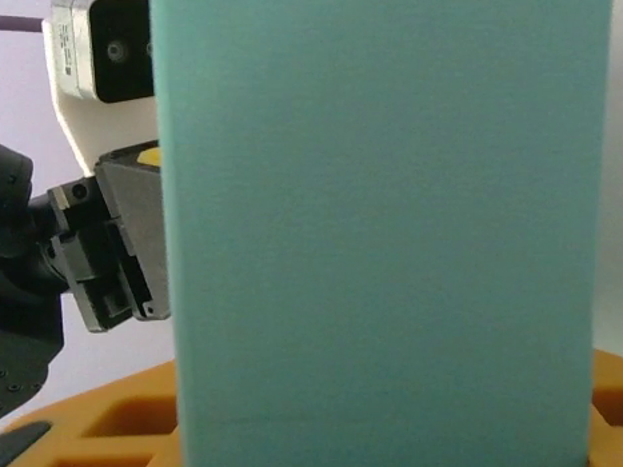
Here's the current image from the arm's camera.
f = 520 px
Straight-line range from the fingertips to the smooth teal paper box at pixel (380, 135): 0.056 m.
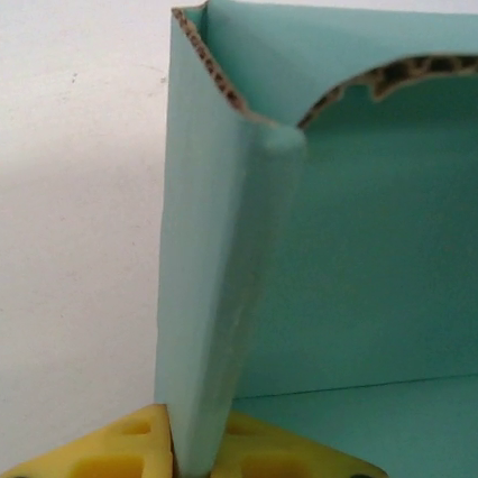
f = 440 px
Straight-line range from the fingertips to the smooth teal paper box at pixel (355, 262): 0.055 m.
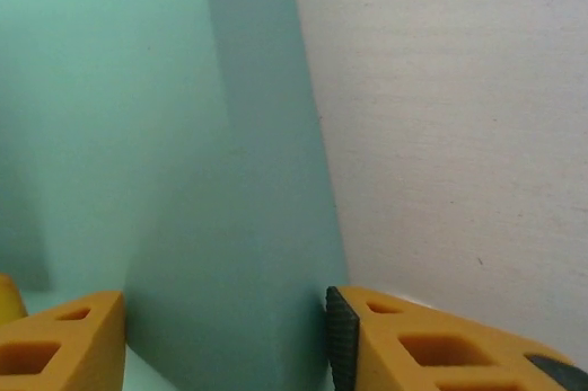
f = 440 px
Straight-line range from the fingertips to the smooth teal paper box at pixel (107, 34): 0.062 m.
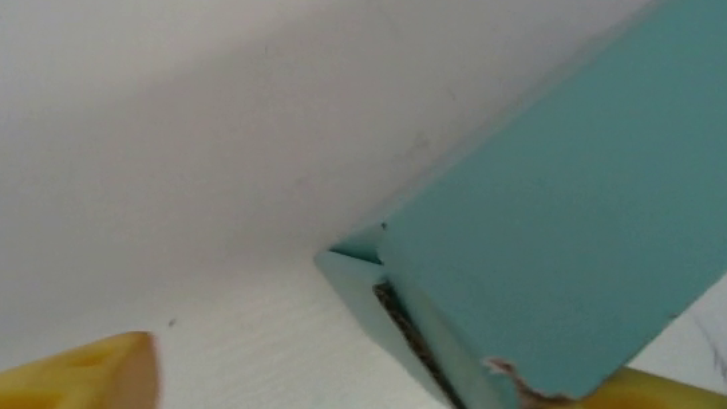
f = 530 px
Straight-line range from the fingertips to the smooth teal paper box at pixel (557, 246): 0.044 m.
